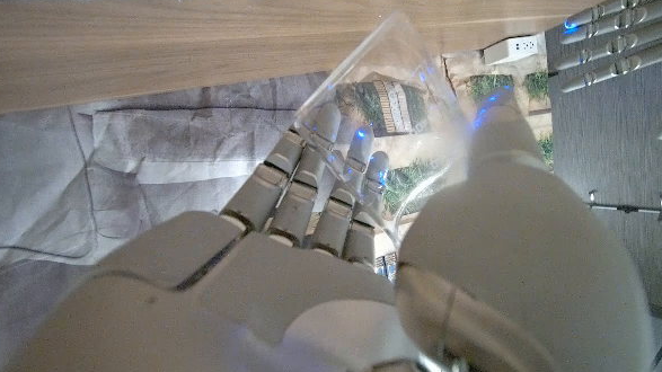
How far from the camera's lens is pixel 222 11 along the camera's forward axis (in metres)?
0.251

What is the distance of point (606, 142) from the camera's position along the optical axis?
1459mm

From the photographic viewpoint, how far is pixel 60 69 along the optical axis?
0.279 m

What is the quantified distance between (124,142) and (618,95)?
7.316 feet

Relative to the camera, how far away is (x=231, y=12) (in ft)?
0.839

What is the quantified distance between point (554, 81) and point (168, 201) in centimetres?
217.0

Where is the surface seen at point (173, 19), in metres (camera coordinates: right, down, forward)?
(-0.148, -0.145, 0.244)

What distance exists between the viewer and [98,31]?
0.234m

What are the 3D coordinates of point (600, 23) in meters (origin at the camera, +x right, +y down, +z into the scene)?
(0.323, -0.180, 0.287)

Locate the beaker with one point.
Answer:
(388,85)

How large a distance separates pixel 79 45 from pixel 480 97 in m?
0.822

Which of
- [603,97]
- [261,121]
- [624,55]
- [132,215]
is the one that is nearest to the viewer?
[624,55]

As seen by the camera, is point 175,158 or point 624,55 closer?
point 624,55

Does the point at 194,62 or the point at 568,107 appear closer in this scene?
the point at 194,62

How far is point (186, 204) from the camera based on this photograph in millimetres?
425

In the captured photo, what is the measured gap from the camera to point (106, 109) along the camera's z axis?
1.280 feet

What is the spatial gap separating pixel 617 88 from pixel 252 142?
2043 mm

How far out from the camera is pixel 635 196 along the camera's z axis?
1.421 meters
